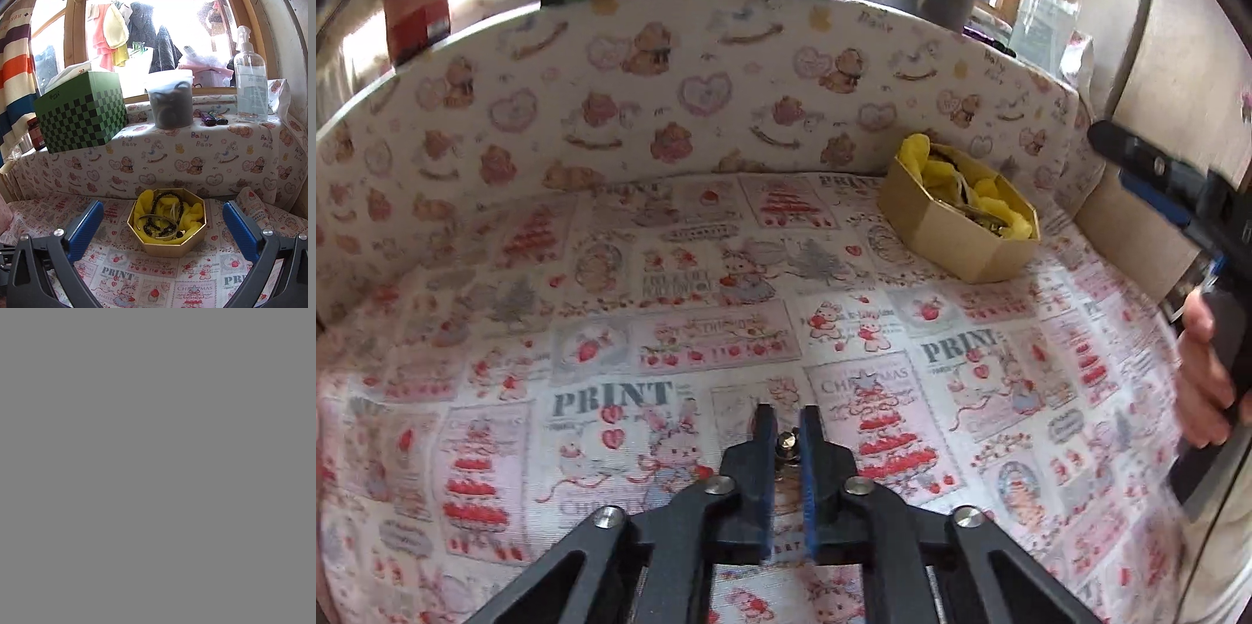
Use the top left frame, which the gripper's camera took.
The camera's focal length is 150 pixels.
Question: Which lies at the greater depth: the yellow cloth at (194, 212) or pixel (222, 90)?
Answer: Pixel (222, 90)

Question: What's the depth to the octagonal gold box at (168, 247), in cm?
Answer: ~15.7 centimeters

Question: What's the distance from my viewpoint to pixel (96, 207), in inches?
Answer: ~3.8 inches

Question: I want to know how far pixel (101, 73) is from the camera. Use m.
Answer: ~0.220 meters

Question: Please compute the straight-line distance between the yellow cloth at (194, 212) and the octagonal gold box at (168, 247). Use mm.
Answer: ~81 millimeters

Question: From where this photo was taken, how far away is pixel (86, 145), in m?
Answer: ~0.248 meters

